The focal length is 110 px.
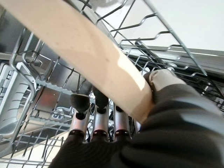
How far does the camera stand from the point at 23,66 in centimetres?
18.8

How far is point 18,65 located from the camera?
7.32 inches

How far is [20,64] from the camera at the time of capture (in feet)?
0.612

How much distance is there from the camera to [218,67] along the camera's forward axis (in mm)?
225
